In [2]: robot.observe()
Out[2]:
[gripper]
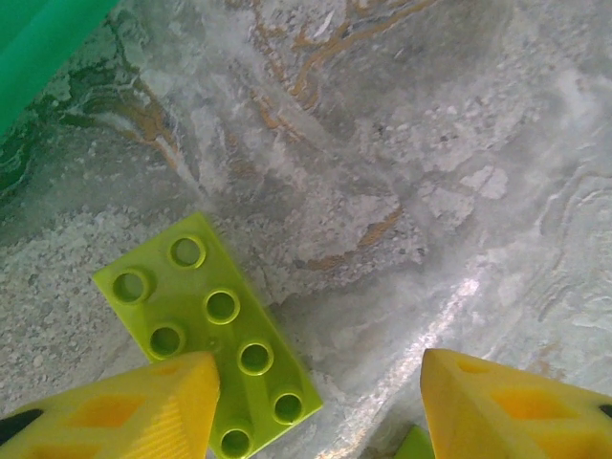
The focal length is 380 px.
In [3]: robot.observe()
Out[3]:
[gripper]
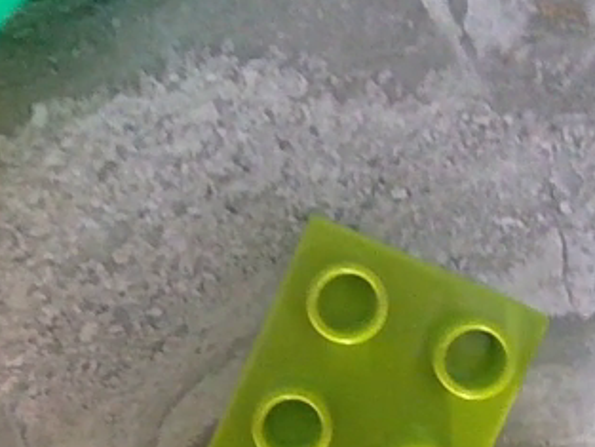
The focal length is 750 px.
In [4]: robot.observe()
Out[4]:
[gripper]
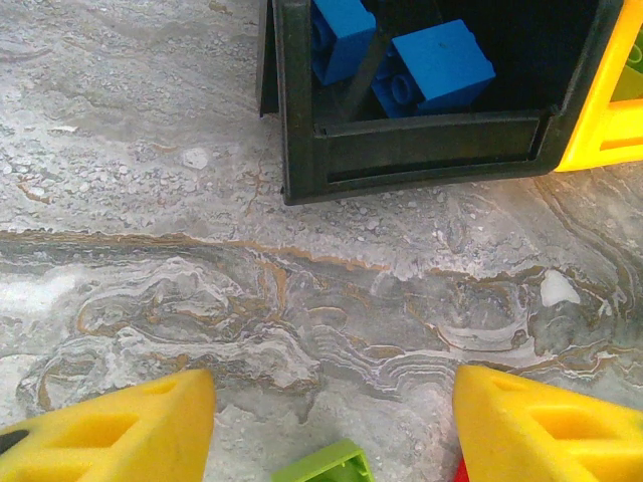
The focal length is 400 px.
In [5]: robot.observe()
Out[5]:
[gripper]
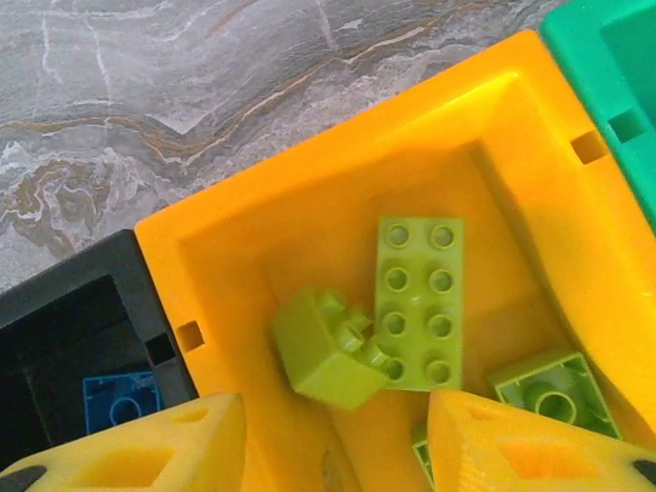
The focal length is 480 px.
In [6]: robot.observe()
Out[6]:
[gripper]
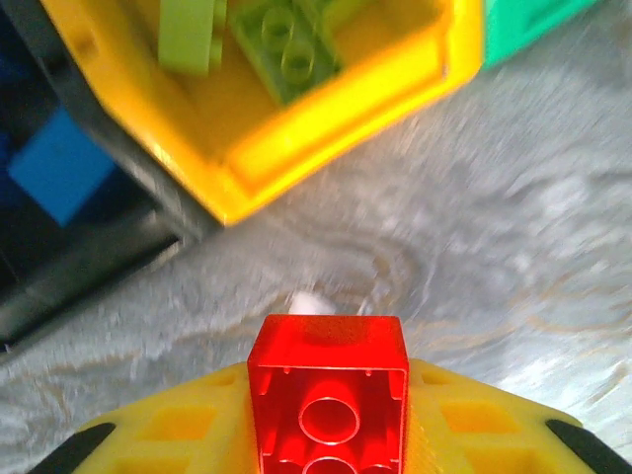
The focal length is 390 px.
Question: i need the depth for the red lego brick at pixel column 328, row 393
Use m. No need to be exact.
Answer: around 0.08 meters

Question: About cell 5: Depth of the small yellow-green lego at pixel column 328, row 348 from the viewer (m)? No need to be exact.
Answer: around 0.15 meters

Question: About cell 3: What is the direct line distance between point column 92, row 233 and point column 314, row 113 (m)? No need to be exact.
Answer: around 0.04 meters

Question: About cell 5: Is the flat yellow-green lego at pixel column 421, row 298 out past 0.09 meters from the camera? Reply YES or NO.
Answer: YES

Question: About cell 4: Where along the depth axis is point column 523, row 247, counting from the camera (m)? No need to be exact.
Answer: around 0.19 meters

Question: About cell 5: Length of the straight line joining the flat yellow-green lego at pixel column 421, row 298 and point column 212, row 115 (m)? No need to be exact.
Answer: around 0.12 meters

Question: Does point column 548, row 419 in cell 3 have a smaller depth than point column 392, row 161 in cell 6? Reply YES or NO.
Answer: YES

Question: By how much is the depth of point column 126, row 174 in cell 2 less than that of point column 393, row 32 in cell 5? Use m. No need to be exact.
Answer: 0.09 meters

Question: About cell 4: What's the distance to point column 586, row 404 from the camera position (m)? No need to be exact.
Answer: around 0.07 meters

